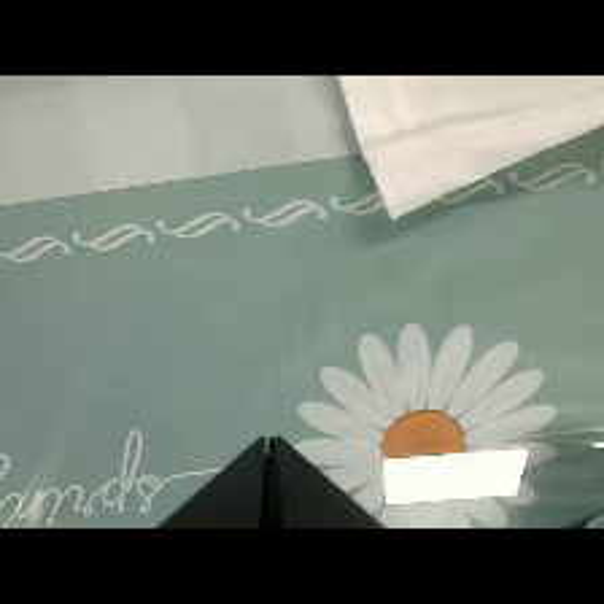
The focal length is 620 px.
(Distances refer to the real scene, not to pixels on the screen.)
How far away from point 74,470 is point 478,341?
0.692ft

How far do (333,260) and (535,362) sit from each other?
11.0 centimetres

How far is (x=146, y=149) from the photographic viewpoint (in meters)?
0.259

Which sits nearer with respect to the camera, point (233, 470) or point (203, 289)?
point (233, 470)

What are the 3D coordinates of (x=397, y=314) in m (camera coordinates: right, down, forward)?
(0.063, -0.010, 0.286)

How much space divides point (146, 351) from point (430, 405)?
0.459ft

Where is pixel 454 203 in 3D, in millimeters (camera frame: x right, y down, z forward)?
(83, -57, 267)

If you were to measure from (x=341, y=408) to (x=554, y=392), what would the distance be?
0.103 metres

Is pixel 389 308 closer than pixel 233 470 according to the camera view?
No

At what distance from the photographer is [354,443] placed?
12.23 inches

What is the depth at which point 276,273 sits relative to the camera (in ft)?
0.913

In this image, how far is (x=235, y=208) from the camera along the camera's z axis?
10.53 inches

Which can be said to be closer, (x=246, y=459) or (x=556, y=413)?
(x=246, y=459)

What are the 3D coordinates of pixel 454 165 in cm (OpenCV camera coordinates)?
(8.0, -7.1, 25.7)

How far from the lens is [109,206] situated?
0.267 m

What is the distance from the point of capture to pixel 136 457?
0.314m

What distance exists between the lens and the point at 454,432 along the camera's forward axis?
1.012 ft

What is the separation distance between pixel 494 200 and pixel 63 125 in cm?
18.5

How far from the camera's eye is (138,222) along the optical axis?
0.885 feet

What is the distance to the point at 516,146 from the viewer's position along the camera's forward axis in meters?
0.255

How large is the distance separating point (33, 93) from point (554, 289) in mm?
240
